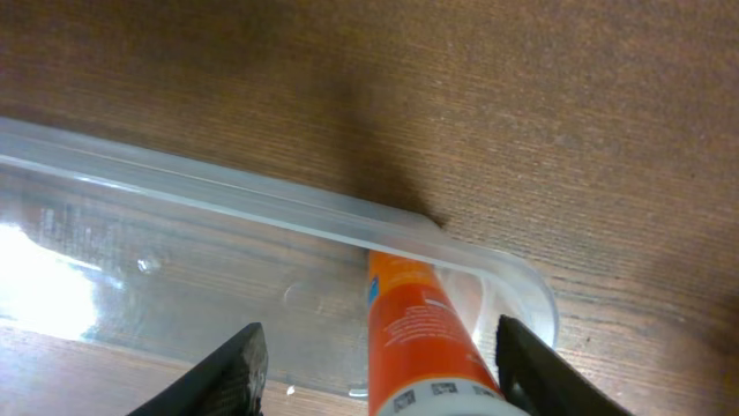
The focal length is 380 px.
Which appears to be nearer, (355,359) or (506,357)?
(506,357)

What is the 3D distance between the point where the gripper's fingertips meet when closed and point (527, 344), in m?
0.04

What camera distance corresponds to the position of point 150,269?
201 mm

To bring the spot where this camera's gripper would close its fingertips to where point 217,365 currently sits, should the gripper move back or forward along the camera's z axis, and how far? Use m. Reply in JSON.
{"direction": "back", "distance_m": 0.025}

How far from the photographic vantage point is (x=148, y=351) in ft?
0.69

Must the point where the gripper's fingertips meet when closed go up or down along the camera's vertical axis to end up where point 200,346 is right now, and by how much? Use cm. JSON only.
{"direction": "down", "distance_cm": 4.3}

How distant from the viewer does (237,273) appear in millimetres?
200

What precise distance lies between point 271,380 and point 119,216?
4.78 inches

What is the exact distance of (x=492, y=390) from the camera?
7.6 cm

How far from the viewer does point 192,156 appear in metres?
0.19

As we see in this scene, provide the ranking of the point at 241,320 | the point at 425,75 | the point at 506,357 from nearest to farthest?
1. the point at 506,357
2. the point at 425,75
3. the point at 241,320

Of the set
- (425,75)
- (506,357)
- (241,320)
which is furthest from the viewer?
(241,320)

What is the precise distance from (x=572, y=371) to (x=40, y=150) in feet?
0.82

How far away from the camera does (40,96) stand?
189 millimetres

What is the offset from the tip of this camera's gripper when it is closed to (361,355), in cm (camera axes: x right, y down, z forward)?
(-0.2, 4.7, 11.0)

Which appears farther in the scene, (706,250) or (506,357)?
(706,250)

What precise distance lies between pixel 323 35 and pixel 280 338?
15.9 centimetres

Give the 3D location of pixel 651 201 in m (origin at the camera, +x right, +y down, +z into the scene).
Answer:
(0.144, -0.002, 0.187)

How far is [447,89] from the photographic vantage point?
0.597 feet

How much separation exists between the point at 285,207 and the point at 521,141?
122 mm

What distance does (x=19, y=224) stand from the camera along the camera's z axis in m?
0.20

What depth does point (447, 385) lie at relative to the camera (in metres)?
0.07

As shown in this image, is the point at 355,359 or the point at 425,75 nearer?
the point at 425,75

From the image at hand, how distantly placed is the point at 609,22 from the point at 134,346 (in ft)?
0.97

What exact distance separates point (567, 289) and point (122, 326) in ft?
0.80

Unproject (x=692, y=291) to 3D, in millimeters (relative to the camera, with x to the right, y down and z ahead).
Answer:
(170, 44, 193)

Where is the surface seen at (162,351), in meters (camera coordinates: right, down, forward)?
(-0.114, 0.081, 0.208)
